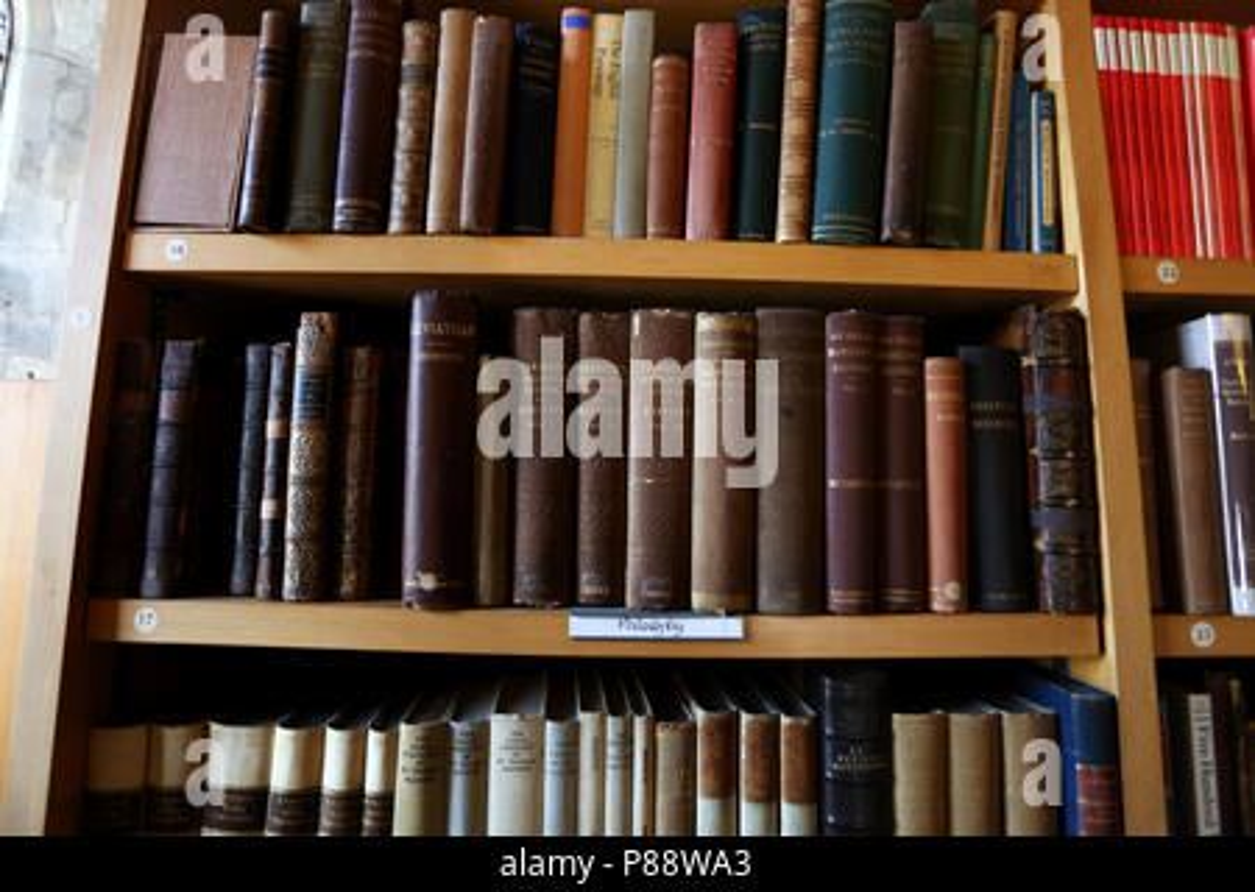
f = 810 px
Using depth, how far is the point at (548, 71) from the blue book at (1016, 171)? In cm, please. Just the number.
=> 41.0
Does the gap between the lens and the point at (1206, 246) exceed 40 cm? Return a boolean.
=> True
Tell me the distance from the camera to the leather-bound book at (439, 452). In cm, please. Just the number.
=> 63.9
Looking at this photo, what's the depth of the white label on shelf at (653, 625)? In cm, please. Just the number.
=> 62.8
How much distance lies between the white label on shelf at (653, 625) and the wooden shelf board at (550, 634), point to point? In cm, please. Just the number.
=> 8.0
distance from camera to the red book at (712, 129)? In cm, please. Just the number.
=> 67.9
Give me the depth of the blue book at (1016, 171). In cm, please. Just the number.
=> 69.8
